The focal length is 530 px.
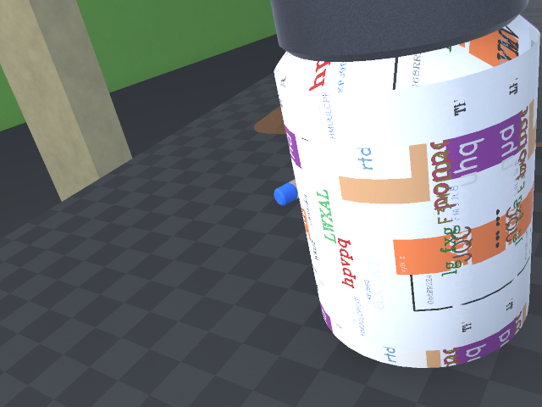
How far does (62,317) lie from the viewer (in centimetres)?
20.2

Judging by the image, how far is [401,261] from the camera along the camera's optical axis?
0.124 metres

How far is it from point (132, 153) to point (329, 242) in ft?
6.876

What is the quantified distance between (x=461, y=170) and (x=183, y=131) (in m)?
0.273

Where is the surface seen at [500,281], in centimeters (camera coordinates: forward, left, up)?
(13.0, -5.6, -1.9)

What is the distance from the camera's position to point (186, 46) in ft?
10.871

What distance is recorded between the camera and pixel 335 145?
0.380 ft

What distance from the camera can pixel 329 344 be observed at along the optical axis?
162mm

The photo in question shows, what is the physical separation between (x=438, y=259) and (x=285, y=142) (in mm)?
195

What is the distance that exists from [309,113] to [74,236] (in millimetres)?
180

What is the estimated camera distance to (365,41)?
10.3 centimetres

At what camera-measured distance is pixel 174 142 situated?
0.346 metres

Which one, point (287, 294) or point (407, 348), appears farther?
point (287, 294)

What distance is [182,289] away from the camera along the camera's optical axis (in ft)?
0.663

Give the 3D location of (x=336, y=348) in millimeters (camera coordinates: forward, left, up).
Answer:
(160, -20, -44)

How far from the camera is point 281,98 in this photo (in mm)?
128

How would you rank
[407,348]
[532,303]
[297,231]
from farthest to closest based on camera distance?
[297,231]
[532,303]
[407,348]

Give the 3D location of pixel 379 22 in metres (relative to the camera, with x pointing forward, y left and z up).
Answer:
(0.100, -0.021, 0.034)

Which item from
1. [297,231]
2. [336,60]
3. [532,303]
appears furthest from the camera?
[297,231]

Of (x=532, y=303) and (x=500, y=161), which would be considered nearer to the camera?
(x=500, y=161)

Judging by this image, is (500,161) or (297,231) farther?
(297,231)

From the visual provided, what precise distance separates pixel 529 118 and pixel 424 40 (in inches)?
1.35

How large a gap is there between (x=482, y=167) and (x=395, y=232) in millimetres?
23
